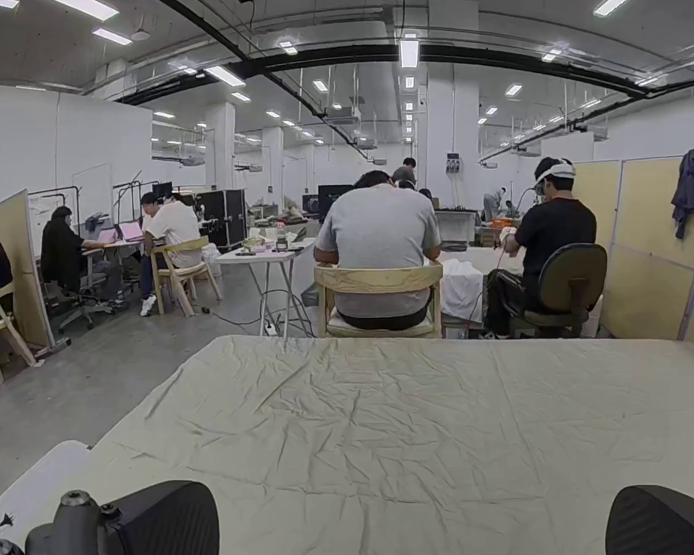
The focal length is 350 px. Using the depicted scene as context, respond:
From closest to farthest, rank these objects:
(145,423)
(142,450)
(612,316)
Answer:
1. (142,450)
2. (145,423)
3. (612,316)

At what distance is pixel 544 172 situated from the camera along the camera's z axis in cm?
163.0

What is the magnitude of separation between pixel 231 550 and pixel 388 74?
325.33 inches

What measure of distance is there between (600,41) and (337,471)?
8638mm

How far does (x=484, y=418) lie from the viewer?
2.342 feet

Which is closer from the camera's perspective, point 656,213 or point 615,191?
point 656,213

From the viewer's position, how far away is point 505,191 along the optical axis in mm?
6934

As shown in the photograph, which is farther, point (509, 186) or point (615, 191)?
point (509, 186)

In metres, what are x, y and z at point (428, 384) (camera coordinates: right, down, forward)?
(0.216, 0.291, 0.887)

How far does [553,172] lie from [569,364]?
1.161m

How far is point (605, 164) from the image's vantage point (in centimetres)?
217.6

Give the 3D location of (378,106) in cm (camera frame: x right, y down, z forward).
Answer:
(58.1, -404.4, 757.4)

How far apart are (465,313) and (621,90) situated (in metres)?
6.575

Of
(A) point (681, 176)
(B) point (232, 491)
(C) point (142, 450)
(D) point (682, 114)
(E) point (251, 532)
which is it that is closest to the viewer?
(E) point (251, 532)

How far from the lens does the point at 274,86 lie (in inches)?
292.76

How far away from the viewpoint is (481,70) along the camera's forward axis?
6.086 m

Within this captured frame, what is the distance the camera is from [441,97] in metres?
6.041

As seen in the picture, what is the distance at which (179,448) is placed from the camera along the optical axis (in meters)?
0.673

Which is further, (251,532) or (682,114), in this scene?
(682,114)

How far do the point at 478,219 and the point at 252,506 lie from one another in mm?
6803

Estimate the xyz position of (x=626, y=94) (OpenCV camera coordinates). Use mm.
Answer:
(5405, -4029, 4863)

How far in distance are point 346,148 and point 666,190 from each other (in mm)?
7286

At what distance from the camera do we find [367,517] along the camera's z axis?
486mm
